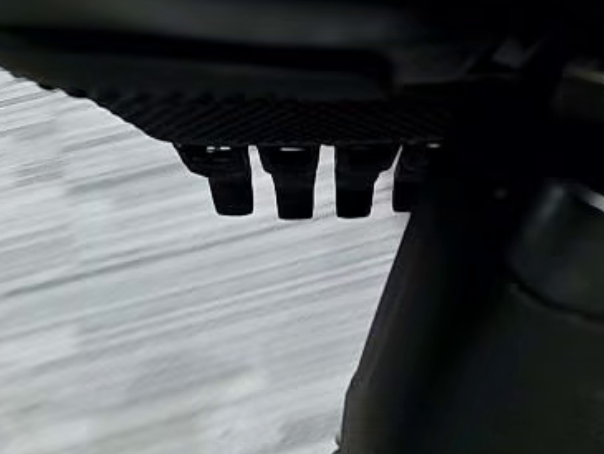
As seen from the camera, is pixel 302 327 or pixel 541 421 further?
pixel 302 327

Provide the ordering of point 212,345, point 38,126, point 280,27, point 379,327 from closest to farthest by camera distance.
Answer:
point 280,27 → point 379,327 → point 212,345 → point 38,126

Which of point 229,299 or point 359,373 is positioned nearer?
point 359,373

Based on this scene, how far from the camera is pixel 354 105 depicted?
2.87 inches

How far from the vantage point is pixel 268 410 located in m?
0.613

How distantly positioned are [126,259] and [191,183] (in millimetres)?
146

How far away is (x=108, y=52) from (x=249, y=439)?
24.12 inches

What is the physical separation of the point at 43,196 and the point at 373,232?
1.595 ft

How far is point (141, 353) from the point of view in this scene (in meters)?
0.650

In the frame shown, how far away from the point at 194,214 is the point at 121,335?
0.647 ft

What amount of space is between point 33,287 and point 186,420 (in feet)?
0.929

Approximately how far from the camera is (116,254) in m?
0.716

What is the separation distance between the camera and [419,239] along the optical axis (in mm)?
64

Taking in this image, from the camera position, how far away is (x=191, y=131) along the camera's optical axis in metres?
0.087

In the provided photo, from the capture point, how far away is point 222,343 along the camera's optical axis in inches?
25.70

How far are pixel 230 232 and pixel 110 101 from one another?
2.169 feet

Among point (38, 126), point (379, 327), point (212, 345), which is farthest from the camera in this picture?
point (38, 126)

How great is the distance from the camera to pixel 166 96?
69 mm

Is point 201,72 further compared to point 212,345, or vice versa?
point 212,345

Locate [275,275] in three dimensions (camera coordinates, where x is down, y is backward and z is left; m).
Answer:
(0.068, -0.695, 0.034)

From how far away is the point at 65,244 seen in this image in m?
0.725

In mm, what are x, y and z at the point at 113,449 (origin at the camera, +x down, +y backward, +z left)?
(271, -598, 228)

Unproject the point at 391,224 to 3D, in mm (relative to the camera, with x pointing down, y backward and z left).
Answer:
(-3, -726, -133)
